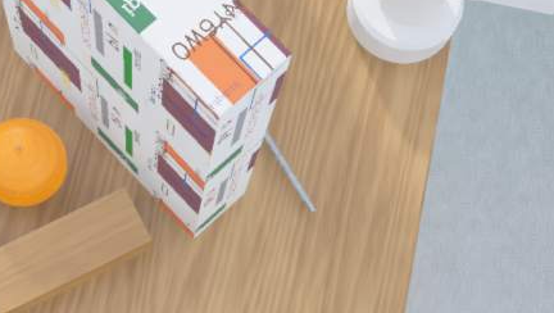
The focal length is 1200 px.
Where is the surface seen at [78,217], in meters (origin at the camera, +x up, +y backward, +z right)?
(-0.044, -0.863, -0.144)

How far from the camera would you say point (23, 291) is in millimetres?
843

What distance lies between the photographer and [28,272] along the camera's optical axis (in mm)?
847

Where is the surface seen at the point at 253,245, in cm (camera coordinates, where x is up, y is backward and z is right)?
(-6.7, -90.2, -1.8)

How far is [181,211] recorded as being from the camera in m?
0.86

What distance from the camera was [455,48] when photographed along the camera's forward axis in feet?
5.89

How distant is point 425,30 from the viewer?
36.66 inches

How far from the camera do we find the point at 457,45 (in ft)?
5.89

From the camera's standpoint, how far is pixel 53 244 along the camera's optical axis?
85.5 cm

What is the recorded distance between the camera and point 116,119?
82.0 cm

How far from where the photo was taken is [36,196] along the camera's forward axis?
85.4 centimetres

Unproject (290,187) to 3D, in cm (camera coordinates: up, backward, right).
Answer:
(-2.4, -91.9, 1.0)
